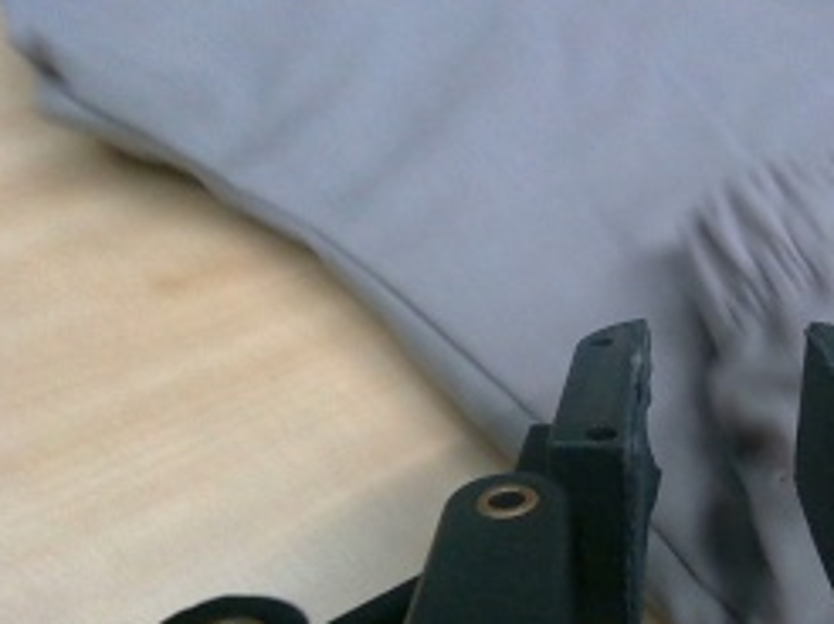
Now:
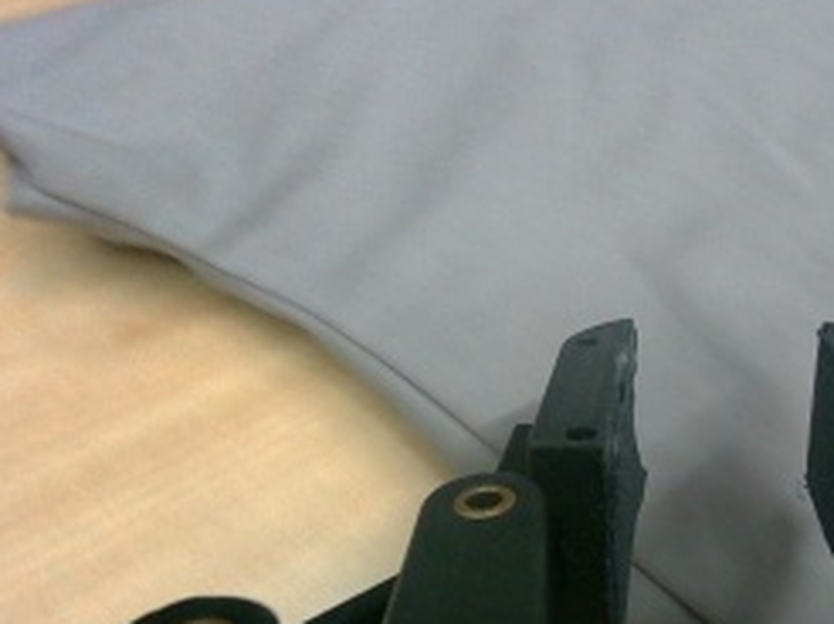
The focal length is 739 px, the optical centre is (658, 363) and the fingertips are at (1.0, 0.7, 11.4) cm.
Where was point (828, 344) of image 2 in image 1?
[815, 344]
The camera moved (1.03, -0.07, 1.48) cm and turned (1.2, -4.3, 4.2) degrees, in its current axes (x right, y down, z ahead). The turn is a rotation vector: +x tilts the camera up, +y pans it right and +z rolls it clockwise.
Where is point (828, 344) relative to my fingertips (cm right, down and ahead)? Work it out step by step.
Same point in image 1: (815, 344)
Lens distortion: small
Without the rotation = (815, 344) rotated by (-1.2, 4.3, -4.2) degrees = (873, 346)
Disparity in x = 873 - 828 = 45 px
Pixels from centre = 873 - 658 = 215 px
Depth = (focal length × move right - pixels from centre × move ahead) / disparity = (739 × 1.03 - 215 × 1.48) / 45 = (761.17 - 318.2) / 45 = 442.97 / 45 = 9.8 cm
Right of the camera = (x - centre x) × depth / focal length = (828 - 658) × 9.8 / 739 = 2.3 cm
Down from the camera = (y - centre y) × depth / focal length = (344 - 363) × 9.8 / 739 = -0.3 cm
Offset = (right, down, depth) - fingertips = (2.3, -0.3, 9.8) - (1.0, 0.7, 11.4) = (1.3, -1.0, -1.6) cm
Between the fingers? maybe
